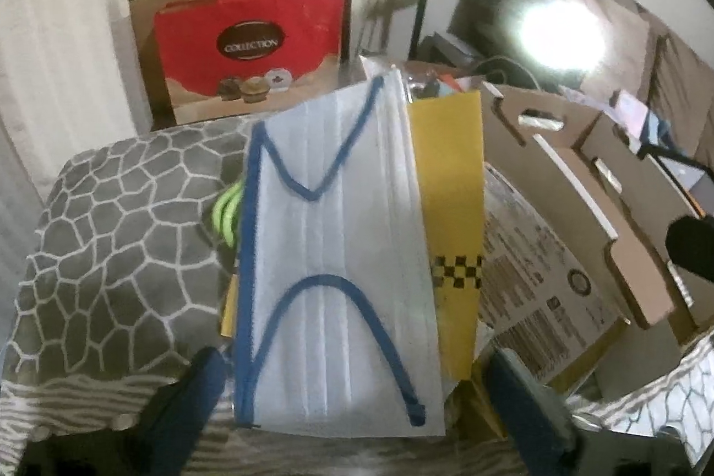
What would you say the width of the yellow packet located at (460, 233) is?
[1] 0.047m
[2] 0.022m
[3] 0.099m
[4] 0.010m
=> [2] 0.022m
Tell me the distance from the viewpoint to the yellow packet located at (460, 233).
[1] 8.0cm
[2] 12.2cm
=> [2] 12.2cm
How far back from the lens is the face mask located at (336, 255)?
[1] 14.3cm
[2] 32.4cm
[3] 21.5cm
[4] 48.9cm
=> [1] 14.3cm
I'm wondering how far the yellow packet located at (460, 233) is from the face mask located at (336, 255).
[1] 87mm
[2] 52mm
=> [2] 52mm
